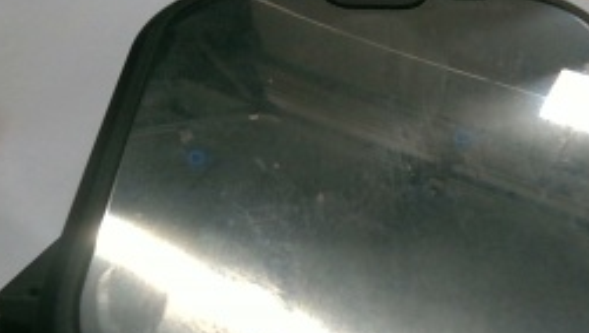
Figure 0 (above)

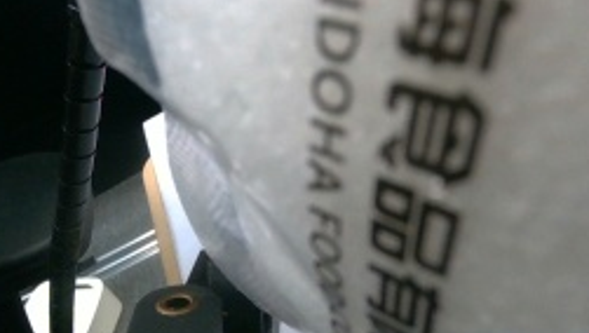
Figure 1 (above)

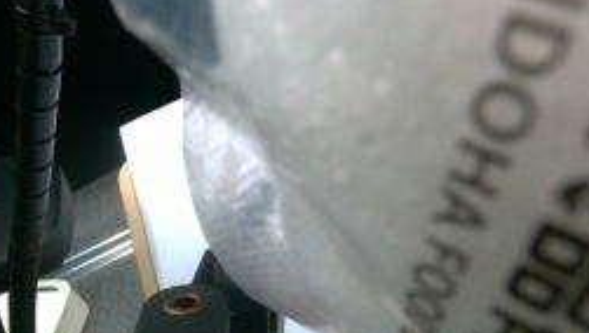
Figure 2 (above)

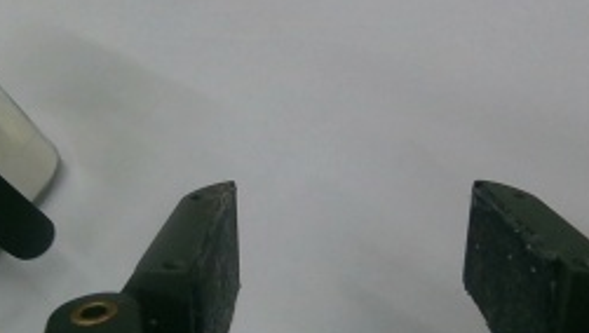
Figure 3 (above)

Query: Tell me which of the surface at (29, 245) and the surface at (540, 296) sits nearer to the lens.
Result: It looks like the surface at (540, 296) is nearer.
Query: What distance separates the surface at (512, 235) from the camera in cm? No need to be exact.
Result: Depth: 8 cm.
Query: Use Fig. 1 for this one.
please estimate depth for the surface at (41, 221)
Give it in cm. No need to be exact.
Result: Approximately 24 cm.
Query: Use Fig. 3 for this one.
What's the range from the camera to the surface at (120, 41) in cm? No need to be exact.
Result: Maybe 26 cm.
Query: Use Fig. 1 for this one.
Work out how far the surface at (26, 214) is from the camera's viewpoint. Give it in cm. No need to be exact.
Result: The surface at (26, 214) sits about 25 cm away.
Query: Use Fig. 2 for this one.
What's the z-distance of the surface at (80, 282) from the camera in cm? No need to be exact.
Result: It's about 124 cm away.
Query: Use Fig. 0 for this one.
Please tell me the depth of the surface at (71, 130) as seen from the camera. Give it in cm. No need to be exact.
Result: Its depth is about 25 cm.
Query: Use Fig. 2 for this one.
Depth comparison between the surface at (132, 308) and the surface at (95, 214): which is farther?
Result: Probably the surface at (95, 214).
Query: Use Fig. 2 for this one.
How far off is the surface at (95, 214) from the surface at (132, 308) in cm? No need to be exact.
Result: About 37 cm, straight-line.
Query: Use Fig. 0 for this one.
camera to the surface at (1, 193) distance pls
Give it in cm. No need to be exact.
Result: About 23 cm from the camera.
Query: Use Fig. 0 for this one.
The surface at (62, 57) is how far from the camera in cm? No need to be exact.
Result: Depth: 28 cm.
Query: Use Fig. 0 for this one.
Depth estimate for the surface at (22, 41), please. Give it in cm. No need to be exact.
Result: 29 cm, roughly.
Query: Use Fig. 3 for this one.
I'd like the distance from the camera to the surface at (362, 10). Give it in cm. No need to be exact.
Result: That's 23 cm.
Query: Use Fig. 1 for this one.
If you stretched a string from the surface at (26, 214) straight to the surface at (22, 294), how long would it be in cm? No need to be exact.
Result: It's about 4 cm.
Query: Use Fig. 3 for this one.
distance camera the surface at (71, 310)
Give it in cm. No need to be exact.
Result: It's 7 cm away.
